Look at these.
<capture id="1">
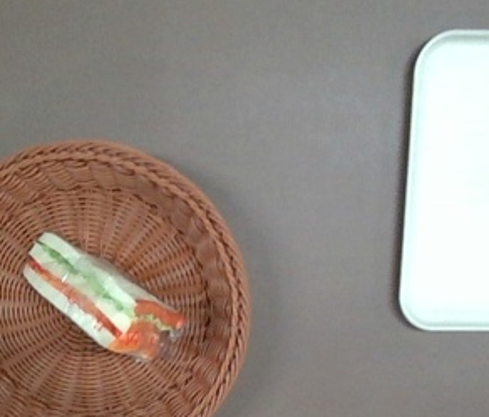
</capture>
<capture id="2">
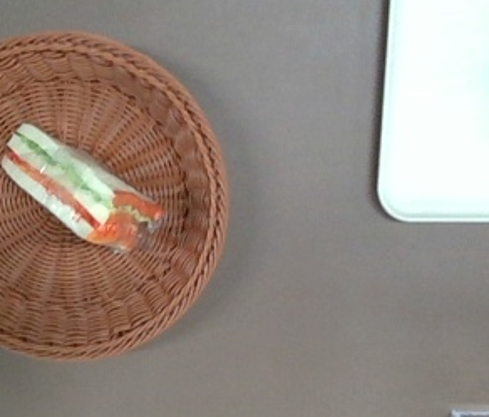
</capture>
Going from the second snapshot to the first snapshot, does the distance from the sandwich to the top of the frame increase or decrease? increase
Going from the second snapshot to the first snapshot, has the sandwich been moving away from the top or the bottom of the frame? the top
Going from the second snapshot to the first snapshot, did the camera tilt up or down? up
